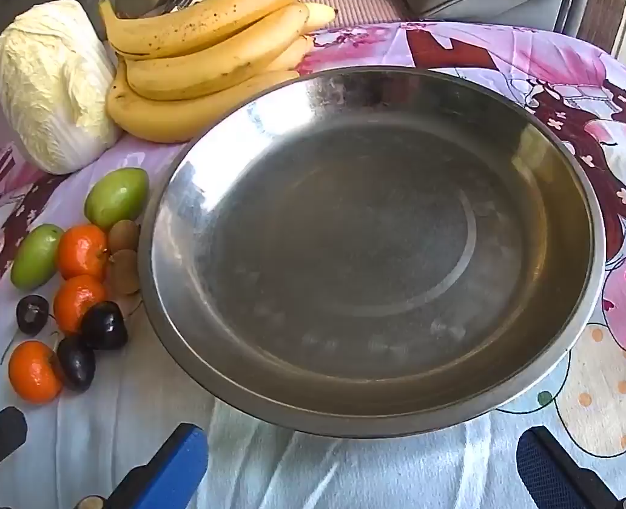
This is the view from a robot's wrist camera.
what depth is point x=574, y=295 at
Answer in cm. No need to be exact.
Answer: 12 cm
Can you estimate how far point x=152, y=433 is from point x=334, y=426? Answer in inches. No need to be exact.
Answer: 4 in
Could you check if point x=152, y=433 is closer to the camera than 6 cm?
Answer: no
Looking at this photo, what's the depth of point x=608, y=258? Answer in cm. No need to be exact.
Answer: 15 cm
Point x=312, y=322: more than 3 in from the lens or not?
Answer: yes
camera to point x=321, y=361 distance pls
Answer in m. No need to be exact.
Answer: 0.16 m
